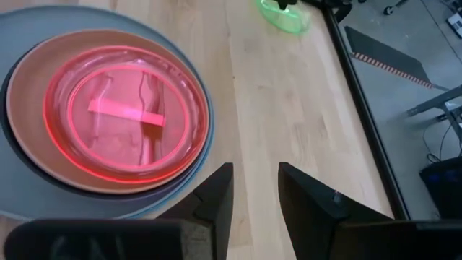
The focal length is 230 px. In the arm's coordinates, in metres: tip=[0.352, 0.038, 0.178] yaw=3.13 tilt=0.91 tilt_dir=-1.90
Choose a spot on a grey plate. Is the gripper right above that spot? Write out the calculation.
Grey plate: pixel (32, 198)
Spot straight below the gripper: (178, 221)
Offset right in the image ~ -0.136 m
Offset up in the image ~ 0.009 m
Image right, in the arm's axes = (cos(yaw), sin(yaw)) = (cos(3.13), sin(3.13)) = (-1.000, 0.012)
Image up, in the arm's axes = (-sin(yaw), cos(yaw)) = (-0.012, -1.000)
Move = offset right * image right + offset up * image up = -0.136 * (-1.000, 0.012) + 0.009 * (-0.012, -1.000) = (0.136, -0.011) m
Goal = tip + move = (0.352, 0.038) + (0.136, -0.011) = (0.488, 0.027) m
Distance to move = sqrt(0.136**2 + (-0.011)**2) = 0.136 m
Lined up (within 0.02 m)? 0.136 >= 0.02, so no
